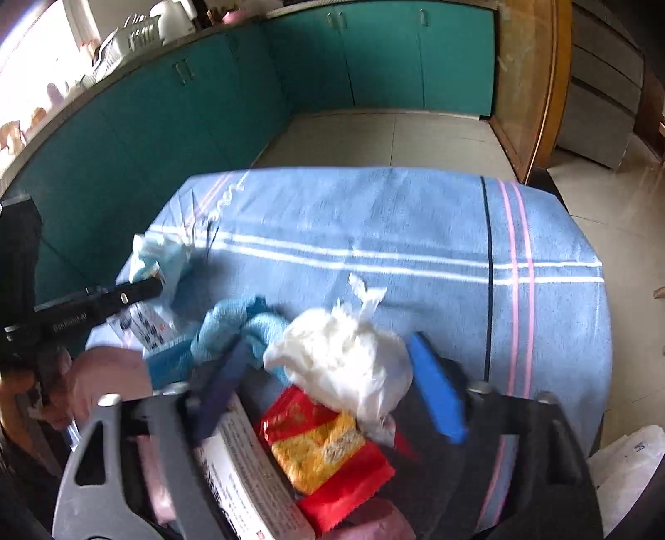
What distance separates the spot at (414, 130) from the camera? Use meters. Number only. 1.198
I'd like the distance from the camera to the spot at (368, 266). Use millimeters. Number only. 200
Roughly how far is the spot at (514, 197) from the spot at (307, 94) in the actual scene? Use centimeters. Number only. 157.5
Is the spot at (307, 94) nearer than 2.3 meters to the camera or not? Yes
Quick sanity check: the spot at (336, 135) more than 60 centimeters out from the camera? Yes
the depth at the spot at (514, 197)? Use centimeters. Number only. 18.9
